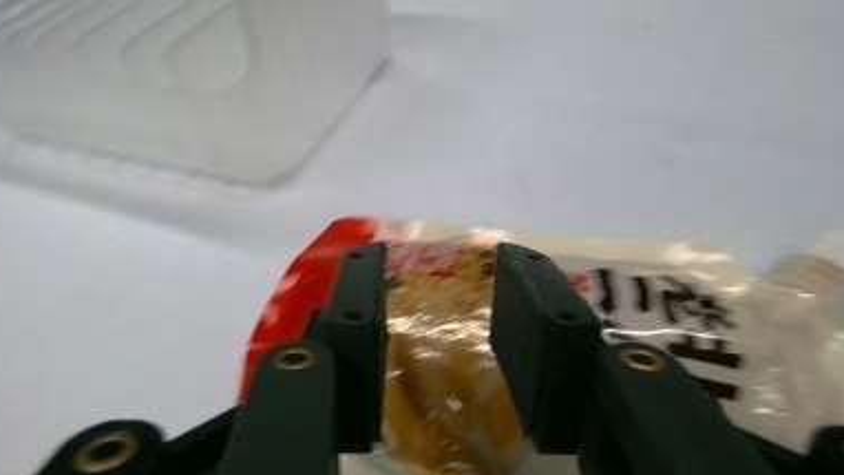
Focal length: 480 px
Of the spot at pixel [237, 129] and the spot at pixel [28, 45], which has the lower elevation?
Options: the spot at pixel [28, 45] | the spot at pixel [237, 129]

the spot at pixel [237, 129]

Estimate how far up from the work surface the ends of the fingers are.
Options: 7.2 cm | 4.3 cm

4.3 cm

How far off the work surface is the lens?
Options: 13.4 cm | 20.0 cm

13.4 cm

